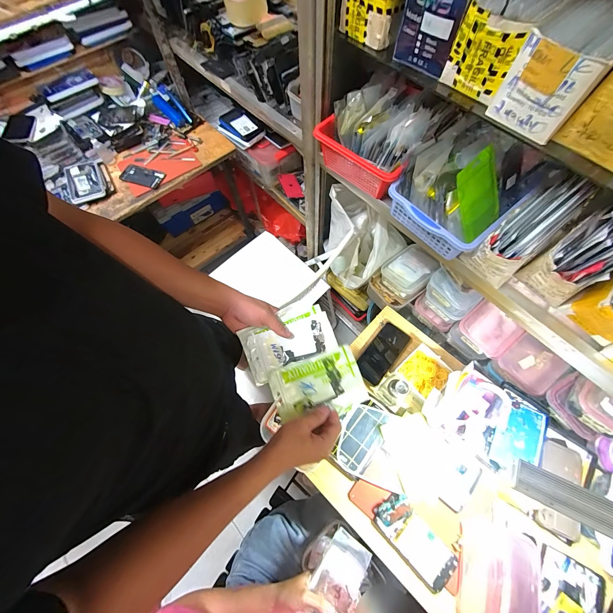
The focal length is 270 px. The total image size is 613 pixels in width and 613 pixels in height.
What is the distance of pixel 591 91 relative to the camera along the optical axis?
301 millimetres

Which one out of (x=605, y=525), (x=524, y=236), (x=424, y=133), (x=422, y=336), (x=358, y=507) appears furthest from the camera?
(x=422, y=336)

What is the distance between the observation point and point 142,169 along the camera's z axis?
920 mm

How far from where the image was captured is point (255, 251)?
3.861ft

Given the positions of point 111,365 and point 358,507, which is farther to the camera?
point 358,507

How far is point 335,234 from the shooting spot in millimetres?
887

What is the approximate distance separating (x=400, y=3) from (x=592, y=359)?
25.72 inches

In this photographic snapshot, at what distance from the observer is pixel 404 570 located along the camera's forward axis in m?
0.52

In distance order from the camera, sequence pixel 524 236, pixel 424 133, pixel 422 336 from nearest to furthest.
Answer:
pixel 524 236
pixel 424 133
pixel 422 336

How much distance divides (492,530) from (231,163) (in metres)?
1.47

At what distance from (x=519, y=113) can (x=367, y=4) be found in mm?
284

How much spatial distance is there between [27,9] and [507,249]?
1.12m

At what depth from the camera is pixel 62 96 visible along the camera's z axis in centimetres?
88.7

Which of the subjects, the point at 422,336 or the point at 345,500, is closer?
the point at 345,500

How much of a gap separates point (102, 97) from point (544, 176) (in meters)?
1.35

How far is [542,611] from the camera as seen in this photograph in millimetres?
478

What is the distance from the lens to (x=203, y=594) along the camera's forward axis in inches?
20.36

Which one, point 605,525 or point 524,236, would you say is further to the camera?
point 524,236

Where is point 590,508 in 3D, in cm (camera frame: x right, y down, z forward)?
(30.9, 21.9, 29.5)

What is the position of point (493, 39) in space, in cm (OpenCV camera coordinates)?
(23.2, -33.0, 33.5)

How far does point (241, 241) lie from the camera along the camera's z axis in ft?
4.88

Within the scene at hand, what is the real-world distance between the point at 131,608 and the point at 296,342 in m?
0.36

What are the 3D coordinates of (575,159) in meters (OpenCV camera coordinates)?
(0.354, -0.194, 0.356)
